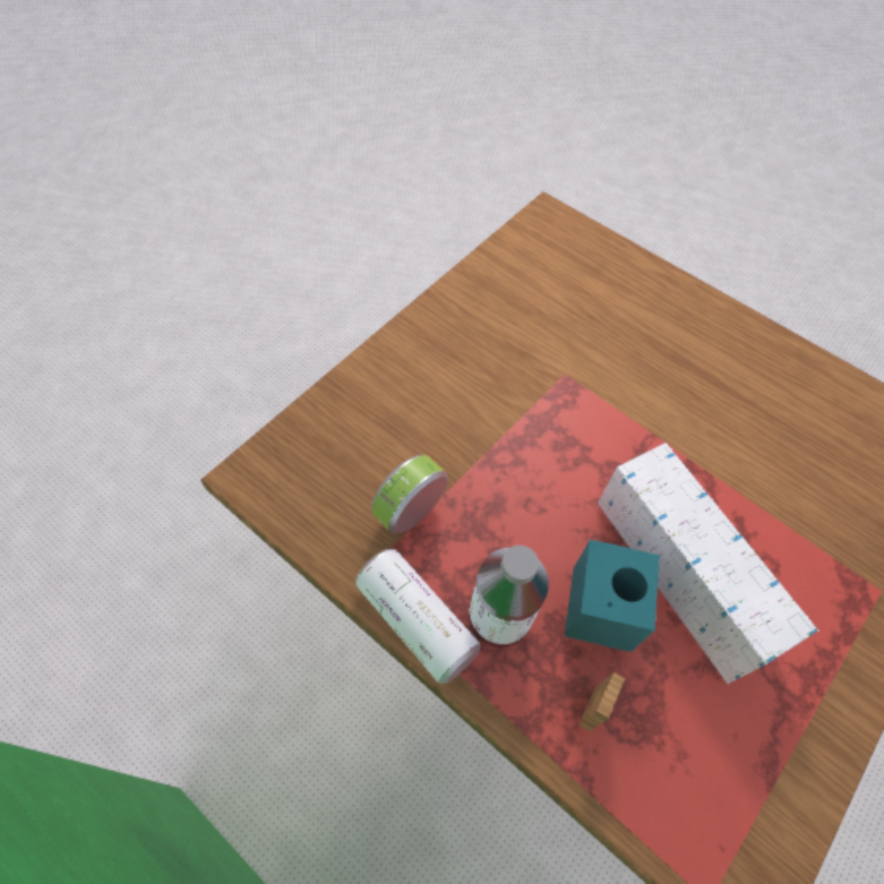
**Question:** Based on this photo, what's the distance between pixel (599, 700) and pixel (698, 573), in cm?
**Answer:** 15

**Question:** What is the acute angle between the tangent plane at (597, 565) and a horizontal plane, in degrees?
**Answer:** 0

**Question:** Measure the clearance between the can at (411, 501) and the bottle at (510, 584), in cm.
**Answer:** 10

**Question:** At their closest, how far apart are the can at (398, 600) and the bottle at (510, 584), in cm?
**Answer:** 1

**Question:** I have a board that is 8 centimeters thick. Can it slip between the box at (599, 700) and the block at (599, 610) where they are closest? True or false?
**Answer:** false

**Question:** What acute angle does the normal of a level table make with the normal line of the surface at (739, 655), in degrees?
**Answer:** 90

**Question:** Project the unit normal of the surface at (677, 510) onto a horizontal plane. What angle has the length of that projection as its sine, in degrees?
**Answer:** 0

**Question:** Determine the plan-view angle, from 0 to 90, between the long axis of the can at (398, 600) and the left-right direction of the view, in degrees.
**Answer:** 48

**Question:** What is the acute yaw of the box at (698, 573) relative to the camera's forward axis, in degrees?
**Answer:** 32

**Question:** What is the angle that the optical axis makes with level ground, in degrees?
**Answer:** 59

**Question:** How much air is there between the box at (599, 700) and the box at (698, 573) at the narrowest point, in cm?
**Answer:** 11

